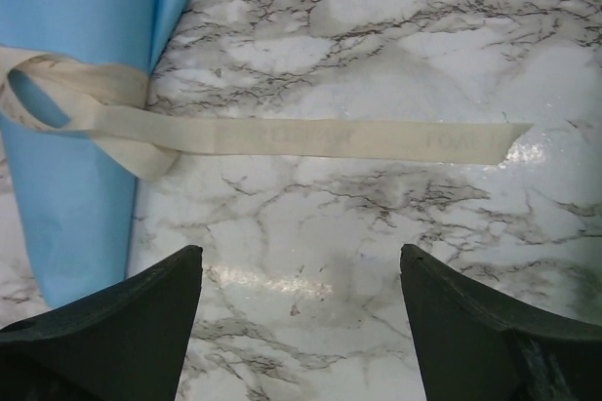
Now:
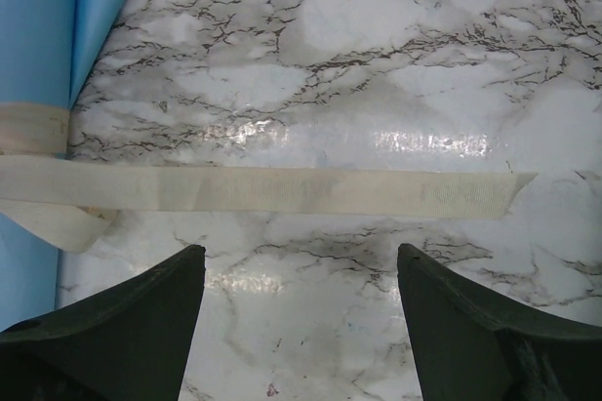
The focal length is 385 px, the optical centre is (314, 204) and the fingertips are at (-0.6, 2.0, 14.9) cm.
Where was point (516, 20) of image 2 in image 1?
out of view
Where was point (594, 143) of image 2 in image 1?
[586, 95]
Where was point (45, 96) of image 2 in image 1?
[131, 61]
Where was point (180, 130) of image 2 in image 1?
[229, 91]
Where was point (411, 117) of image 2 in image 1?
[417, 76]
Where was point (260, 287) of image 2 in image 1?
[288, 220]
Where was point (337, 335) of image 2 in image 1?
[350, 264]
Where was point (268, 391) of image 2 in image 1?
[291, 311]
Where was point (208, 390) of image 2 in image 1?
[242, 308]
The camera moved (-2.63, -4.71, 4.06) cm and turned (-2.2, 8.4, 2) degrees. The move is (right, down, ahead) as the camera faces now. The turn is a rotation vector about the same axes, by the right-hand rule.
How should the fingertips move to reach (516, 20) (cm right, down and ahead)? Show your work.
In image 1: out of view, so can't triangulate
Depth ~ 20.6 cm
Right of the camera ~ 11.0 cm
Down from the camera ~ -10.0 cm
Offset = (right, down, depth) - fingertips = (11.0, -10.0, 20.6) - (-0.6, 2.0, 14.9) = (11.6, -12.0, 5.7) cm
Between the fingers? no
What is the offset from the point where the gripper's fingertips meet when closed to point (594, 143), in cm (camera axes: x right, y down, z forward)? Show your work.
In image 1: (586, 95)
Lens distortion: small
Corrected for the turn = (586, 95) rotated by (2.2, -8.4, -2) degrees = (508, 81)
Parallax in x = 508 - 594 = -86 px
Pixels from centre = 508 - 314 = 194 px
Depth = (focal length * move right - pixels from centre * move ahead) / parallax = (385 * (-2.63) - 194 * 4.06) / (-86) = (-1012.55 - 787.64) / (-86) = -1800.19 / (-86) = 20.9 cm
Right of the camera ~ 15.5 cm
Down from the camera ~ -3.3 cm
Offset = (right, down, depth) - fingertips = (15.5, -3.3, 20.9) - (-0.6, 2.0, 14.9) = (16.1, -5.3, 6.0) cm
Between the fingers? no
